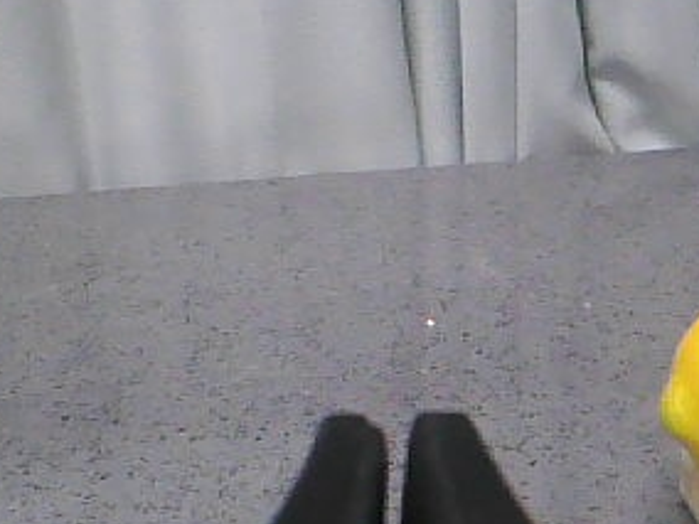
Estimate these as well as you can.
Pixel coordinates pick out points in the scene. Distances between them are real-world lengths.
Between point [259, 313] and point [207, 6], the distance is 216 millimeters.
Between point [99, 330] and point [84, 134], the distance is 202 millimeters.
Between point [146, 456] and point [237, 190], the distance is 271 millimeters.
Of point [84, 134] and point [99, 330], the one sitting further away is point [84, 134].
